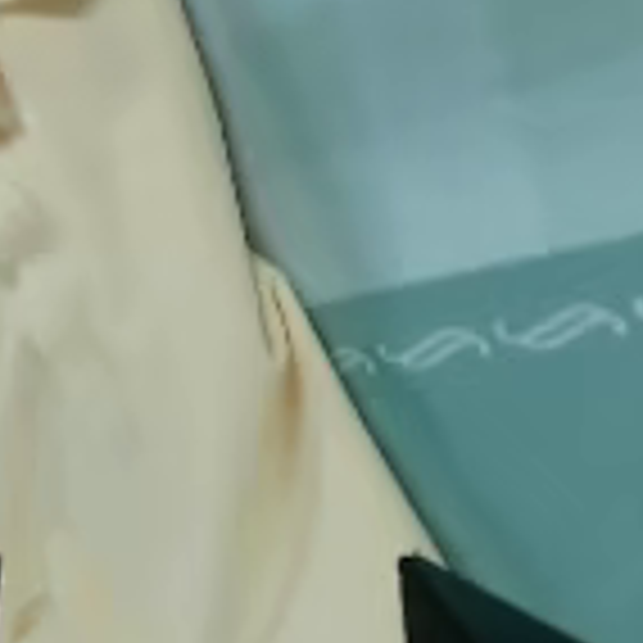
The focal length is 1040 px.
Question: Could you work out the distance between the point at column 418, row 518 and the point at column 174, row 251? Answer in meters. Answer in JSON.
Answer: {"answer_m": 0.106}

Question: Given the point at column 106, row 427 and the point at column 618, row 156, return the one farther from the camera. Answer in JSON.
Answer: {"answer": "point at column 106, row 427"}

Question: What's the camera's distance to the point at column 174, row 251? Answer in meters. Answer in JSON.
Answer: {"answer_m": 0.312}

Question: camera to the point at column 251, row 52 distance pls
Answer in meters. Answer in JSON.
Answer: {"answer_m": 0.295}

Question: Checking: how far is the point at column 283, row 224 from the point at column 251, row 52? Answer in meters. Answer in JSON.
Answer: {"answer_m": 0.049}

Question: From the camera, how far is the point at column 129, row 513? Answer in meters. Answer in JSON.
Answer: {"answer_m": 0.331}

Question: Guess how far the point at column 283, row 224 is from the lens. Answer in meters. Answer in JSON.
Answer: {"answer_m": 0.302}

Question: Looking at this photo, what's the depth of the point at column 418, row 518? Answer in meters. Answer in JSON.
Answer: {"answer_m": 0.295}

